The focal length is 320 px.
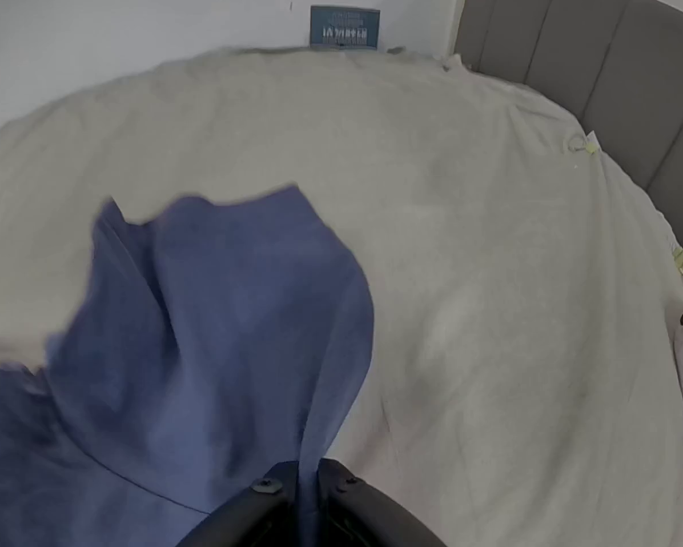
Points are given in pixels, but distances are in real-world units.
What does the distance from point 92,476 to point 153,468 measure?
0.123 ft

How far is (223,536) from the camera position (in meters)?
0.05

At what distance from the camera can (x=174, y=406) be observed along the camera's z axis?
12.5cm

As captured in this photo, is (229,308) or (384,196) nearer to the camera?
(229,308)

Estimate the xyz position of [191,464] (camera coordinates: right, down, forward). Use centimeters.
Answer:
(-6.4, 8.0, 11.1)

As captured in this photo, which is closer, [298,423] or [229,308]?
[298,423]

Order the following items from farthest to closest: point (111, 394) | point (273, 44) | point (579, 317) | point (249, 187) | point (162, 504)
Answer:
point (273, 44) > point (249, 187) > point (579, 317) > point (111, 394) > point (162, 504)

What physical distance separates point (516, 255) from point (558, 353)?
0.241 ft

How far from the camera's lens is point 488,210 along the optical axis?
9.17 inches

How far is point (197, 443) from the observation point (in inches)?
4.55

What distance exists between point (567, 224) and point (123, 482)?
0.35 meters

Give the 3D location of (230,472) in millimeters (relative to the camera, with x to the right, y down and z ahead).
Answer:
(-46, 82, 112)

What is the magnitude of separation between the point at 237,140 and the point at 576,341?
310mm

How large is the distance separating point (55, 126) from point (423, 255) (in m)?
0.60

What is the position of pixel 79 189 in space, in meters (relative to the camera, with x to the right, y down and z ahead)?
(-0.238, -0.089, 0.231)

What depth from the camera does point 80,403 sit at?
11.5 cm

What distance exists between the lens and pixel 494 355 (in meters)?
0.16

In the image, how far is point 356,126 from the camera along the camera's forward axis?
1.006ft

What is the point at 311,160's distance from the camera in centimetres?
25.9

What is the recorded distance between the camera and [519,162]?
0.29 meters

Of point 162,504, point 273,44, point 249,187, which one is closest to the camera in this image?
point 162,504

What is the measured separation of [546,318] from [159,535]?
0.24 m

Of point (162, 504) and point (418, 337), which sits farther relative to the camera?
point (418, 337)
